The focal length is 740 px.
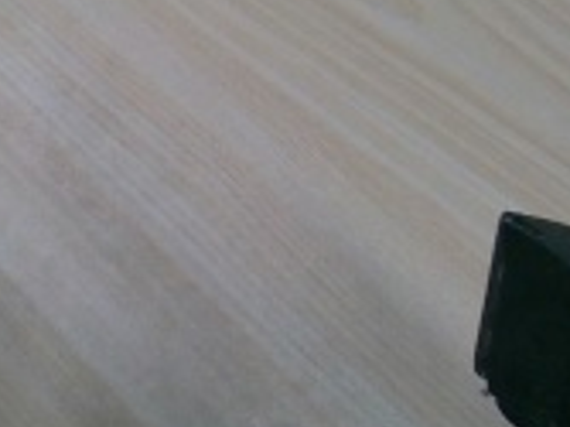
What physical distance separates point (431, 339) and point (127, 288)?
0.202ft

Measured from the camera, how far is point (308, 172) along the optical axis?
0.170 metres

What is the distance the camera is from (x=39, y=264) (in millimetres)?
141

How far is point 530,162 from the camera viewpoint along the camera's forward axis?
0.189 m

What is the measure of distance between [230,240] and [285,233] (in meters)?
0.012

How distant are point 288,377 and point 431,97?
0.082 m

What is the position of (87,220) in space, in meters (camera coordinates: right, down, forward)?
(-0.041, 0.001, 0.148)

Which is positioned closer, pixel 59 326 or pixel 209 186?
pixel 59 326

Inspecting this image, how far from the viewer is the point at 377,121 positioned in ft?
0.600

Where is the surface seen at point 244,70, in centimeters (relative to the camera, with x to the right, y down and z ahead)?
(-1.0, -3.4, 18.0)

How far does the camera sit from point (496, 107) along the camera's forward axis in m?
0.196

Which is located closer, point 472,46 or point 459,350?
point 459,350

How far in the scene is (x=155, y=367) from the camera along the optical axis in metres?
0.138

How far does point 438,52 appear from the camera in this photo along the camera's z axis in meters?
0.200

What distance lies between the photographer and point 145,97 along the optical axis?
167 millimetres

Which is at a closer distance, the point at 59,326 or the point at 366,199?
the point at 59,326

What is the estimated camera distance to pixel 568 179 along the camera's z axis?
0.623 feet

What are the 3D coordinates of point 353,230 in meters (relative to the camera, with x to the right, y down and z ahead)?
(0.014, 0.004, 0.166)

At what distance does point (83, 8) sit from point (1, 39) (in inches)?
0.88

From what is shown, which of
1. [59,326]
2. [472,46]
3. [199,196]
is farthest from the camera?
[472,46]

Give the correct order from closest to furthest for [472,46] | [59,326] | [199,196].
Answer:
[59,326] → [199,196] → [472,46]

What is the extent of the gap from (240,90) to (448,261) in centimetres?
5.9
